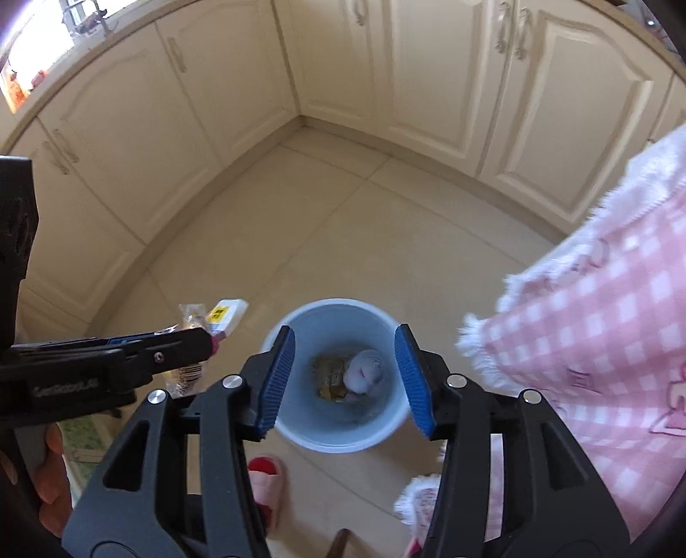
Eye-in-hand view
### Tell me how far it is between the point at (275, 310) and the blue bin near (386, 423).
About 44.6 cm.

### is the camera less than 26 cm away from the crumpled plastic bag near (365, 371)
No.

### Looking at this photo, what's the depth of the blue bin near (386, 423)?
About 35.1 cm.

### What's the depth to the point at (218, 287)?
About 75.3 cm.

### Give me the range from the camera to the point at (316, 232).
About 81.1 cm.

